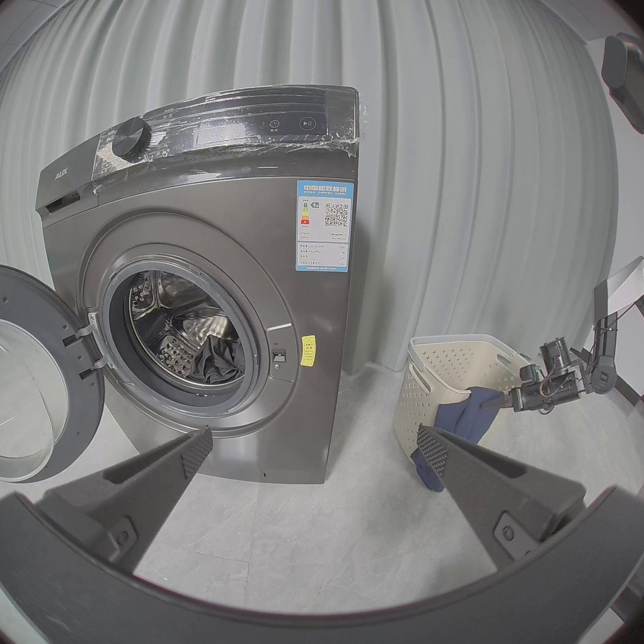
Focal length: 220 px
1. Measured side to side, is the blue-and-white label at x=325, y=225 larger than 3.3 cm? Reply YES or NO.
YES.
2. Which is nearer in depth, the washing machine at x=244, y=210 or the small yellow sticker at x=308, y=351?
The washing machine.
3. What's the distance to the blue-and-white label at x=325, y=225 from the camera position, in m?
0.246 m.
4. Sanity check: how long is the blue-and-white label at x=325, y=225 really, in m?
0.108 m.
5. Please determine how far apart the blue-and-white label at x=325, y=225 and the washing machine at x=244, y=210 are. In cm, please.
9.8 cm.
